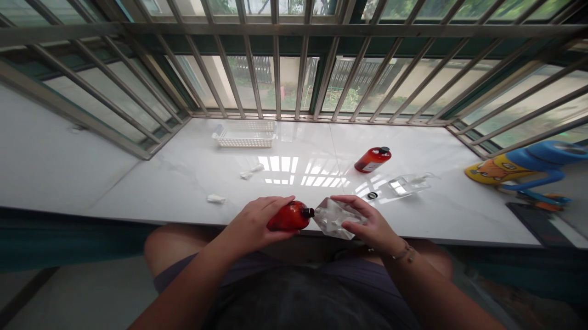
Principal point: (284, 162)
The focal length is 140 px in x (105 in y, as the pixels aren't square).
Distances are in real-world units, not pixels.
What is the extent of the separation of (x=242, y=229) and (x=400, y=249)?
28.5cm

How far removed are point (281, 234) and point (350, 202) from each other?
165mm

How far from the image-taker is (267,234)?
26.4cm

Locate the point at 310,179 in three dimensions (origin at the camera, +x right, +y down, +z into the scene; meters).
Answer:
(0.384, 0.328, 2.085)

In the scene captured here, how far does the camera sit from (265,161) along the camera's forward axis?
1.34m

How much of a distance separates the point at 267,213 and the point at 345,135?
0.78m

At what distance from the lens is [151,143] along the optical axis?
64.0 centimetres

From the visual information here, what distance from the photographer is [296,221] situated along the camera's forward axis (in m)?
0.28

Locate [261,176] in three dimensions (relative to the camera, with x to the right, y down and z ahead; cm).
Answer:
(-25.7, 19.8, 158.4)

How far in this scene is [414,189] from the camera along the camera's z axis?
1.497 feet

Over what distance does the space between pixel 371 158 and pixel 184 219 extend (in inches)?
26.60

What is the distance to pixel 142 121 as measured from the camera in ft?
4.21

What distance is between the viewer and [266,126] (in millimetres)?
682

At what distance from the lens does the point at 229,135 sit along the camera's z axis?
0.72 m

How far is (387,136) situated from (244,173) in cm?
85.2

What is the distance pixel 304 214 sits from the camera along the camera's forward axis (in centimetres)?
27.7

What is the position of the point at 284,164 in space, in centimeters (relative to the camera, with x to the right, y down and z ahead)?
(0.2, 1.7, 125.8)
